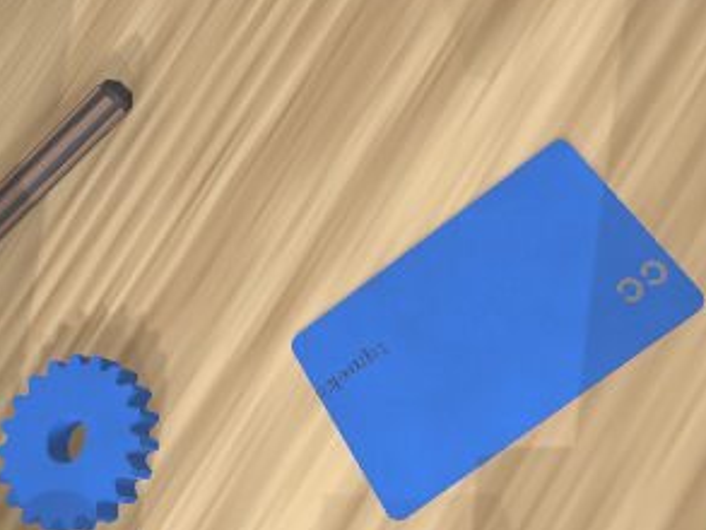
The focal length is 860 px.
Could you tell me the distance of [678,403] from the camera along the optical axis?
0.596 feet

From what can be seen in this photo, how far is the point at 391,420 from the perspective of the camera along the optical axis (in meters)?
0.204

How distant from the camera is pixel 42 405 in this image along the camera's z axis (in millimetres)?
234

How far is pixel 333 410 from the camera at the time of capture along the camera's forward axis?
8.27 inches

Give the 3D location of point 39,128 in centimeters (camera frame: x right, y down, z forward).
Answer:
(-10.1, -4.4, 28.1)

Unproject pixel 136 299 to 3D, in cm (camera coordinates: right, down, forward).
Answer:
(-6.1, 1.0, 24.4)

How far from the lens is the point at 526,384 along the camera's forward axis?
194 millimetres

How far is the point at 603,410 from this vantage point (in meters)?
0.187

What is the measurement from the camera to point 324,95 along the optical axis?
0.795ft

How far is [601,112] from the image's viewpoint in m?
0.209
